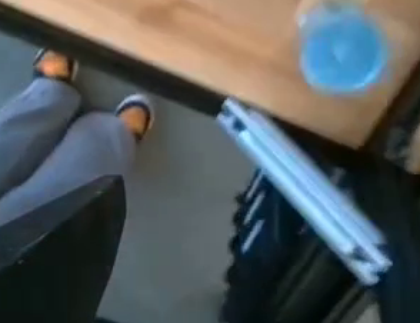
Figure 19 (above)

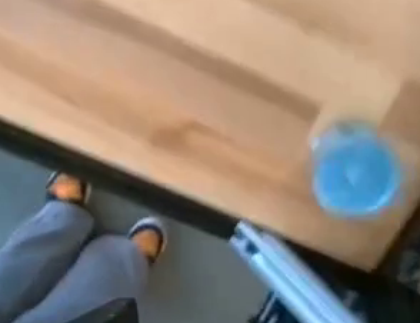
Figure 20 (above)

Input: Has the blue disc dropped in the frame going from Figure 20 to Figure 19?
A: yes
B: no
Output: B
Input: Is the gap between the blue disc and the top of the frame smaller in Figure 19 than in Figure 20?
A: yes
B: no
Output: A
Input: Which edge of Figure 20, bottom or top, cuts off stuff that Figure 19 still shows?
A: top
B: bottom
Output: B
